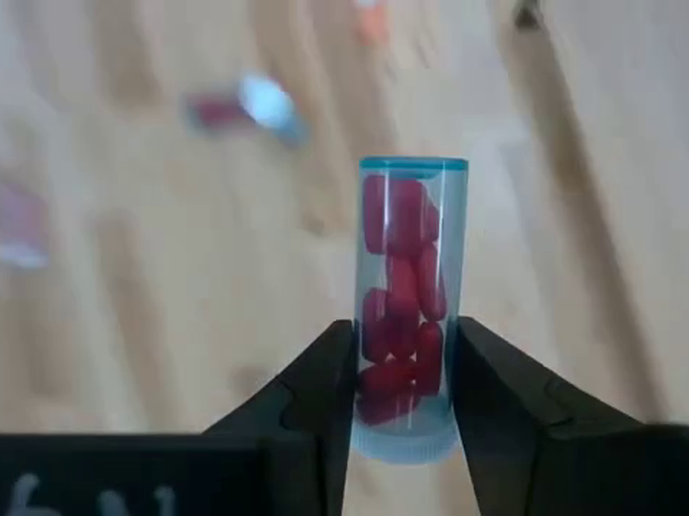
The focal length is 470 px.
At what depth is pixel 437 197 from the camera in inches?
3.75

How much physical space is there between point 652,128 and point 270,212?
260mm

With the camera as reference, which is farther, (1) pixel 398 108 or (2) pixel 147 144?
(2) pixel 147 144

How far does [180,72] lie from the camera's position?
37.0 cm

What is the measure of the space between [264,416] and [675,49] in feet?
1.091

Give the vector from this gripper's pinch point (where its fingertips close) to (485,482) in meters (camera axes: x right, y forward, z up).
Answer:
(0.013, -0.027, -0.021)

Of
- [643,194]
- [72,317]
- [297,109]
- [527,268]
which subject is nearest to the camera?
[643,194]

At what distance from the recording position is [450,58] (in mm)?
339

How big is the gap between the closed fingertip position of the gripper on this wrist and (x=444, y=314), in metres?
0.016

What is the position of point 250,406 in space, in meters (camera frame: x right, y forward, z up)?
(-0.013, 0.066, -0.021)

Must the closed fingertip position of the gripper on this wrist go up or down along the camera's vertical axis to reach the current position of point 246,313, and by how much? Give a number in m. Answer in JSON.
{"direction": "down", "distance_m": 0.024}

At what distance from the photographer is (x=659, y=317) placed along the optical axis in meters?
0.275

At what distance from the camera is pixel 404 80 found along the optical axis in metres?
0.344

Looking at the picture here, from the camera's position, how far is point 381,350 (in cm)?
9.8

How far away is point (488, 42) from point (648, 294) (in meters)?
0.204

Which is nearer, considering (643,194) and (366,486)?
(643,194)

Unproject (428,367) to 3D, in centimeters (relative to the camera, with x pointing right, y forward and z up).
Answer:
(1.8, 9.7, -2.3)

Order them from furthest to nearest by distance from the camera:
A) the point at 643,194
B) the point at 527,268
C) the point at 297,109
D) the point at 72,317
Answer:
the point at 72,317 → the point at 297,109 → the point at 527,268 → the point at 643,194

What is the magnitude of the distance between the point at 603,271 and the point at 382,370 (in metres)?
0.283

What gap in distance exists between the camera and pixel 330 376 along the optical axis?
77 millimetres

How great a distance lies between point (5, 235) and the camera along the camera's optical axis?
1.284 feet

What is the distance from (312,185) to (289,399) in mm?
296

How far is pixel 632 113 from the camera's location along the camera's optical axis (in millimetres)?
278

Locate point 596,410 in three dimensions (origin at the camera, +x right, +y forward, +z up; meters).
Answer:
(0.035, 0.063, -0.021)

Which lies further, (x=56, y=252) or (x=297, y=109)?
(x=56, y=252)

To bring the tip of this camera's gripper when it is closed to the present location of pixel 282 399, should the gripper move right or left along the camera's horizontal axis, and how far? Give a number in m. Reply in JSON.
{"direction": "left", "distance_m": 0.022}

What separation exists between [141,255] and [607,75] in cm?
35.4
